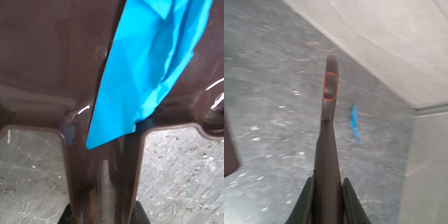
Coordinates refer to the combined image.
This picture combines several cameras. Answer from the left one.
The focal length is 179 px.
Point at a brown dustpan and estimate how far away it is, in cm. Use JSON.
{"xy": [19, 44], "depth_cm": 6.8}
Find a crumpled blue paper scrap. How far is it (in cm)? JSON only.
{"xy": [152, 53], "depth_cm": 6.4}
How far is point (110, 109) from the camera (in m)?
0.075
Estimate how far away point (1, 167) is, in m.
0.095
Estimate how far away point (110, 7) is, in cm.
6.3
